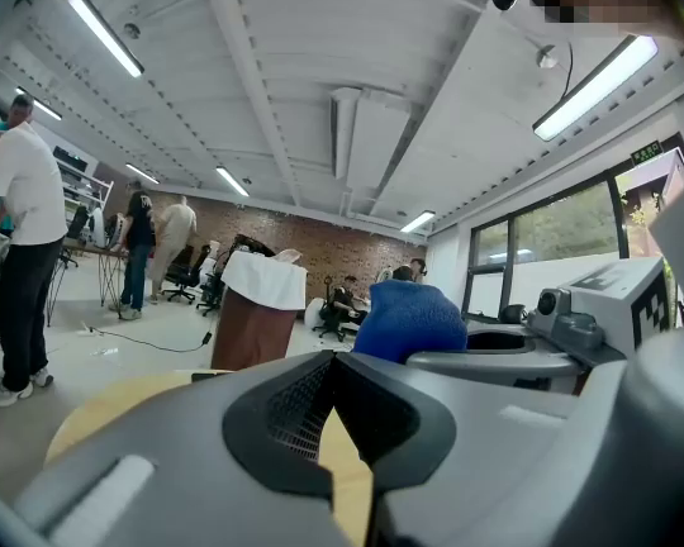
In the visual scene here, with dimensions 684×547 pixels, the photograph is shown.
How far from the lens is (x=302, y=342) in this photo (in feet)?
9.664

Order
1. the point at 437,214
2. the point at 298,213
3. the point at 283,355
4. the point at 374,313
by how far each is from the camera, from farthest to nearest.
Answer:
1. the point at 298,213
2. the point at 437,214
3. the point at 283,355
4. the point at 374,313

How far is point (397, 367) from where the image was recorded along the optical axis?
0.277 feet

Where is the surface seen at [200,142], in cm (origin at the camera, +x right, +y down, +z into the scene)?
(-262.9, -243.3, 256.0)

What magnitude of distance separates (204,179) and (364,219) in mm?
4323

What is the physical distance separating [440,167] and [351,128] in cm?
148.0

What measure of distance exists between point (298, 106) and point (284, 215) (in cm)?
300.2

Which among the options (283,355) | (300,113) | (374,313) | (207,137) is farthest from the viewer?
(207,137)

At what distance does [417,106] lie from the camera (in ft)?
5.012

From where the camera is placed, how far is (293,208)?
4.576 meters

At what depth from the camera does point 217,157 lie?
121.20 inches

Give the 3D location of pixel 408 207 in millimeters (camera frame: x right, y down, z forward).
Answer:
(1409, -1381, 3768)

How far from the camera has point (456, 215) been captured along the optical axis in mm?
3404

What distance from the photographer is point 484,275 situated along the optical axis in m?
2.939

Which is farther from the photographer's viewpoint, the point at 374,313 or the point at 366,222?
the point at 366,222

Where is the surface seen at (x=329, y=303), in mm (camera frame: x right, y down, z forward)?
(-224, 565, 3579)

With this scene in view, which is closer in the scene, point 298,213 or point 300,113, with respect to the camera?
point 300,113

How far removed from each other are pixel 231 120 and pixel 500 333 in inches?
137.52

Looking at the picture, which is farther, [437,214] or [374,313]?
[437,214]

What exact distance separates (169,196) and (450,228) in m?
7.506

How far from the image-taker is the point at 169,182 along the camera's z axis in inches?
152.88

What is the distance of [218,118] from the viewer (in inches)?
78.49

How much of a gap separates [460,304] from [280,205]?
15.231 ft
